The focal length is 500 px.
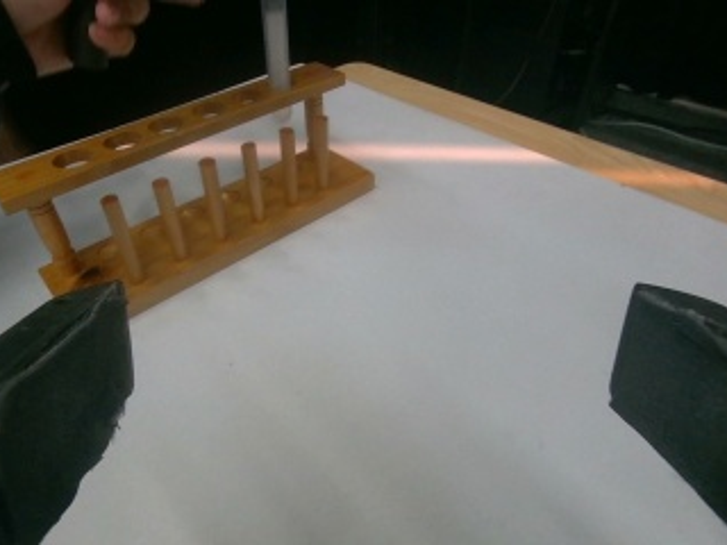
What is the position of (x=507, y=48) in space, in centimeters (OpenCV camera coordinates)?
(41.0, -64.4, 145.5)

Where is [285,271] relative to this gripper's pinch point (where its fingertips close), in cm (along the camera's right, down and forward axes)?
(-5.1, -0.7, 21.3)

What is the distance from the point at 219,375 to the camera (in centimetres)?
26.1

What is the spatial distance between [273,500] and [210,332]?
108mm

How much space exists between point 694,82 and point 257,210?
7.010 ft

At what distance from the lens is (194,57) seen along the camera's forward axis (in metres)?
1.21

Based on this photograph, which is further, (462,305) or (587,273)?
(587,273)

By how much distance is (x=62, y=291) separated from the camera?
11.26 inches

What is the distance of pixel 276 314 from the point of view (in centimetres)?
29.6

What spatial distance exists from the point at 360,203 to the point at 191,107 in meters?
0.14

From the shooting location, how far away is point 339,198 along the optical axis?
37.4 centimetres

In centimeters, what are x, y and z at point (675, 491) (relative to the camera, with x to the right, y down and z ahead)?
(13.3, 9.4, 22.3)

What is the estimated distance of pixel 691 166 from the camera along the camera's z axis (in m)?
1.65

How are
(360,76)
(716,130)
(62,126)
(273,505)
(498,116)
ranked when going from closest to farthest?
(273,505), (498,116), (360,76), (62,126), (716,130)

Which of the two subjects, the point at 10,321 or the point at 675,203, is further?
the point at 675,203

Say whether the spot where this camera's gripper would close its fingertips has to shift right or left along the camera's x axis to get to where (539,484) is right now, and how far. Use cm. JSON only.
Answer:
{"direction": "right", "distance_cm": 7.8}

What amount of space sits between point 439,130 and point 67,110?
3.227ft

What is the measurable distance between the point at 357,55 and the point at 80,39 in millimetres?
1383

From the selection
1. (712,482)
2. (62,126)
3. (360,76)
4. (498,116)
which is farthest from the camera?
(62,126)

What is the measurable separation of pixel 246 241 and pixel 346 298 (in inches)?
3.16

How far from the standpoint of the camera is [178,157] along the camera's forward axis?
43.3 cm

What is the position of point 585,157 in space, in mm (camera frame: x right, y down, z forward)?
(206, -108, 482)

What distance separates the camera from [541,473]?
0.746 feet

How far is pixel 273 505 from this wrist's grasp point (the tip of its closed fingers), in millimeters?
142

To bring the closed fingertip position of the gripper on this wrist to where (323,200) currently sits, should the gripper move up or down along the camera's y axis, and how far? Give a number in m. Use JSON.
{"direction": "up", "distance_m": 0.059}

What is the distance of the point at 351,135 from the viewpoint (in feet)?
1.55
